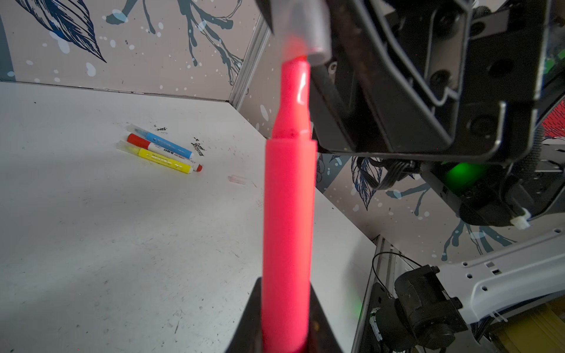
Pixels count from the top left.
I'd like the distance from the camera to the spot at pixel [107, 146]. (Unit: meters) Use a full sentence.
The camera is separated from the spot at pixel [107, 146] by 0.361 m.

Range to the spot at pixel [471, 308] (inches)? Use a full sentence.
The estimated depth of the spot at pixel [471, 308] from the camera is 10.3 in.

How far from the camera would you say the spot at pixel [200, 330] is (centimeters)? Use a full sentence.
The camera is separated from the spot at pixel [200, 330] by 24.3 cm.

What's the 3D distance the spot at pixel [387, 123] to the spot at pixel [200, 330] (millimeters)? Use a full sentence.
The real-world distance between the spot at pixel [387, 123] and the spot at pixel [200, 330] is approximately 294 mm.

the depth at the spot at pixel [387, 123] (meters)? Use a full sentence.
Seen from the camera, the spot at pixel [387, 123] lies at a depth of 0.076 m.

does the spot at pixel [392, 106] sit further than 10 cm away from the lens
No

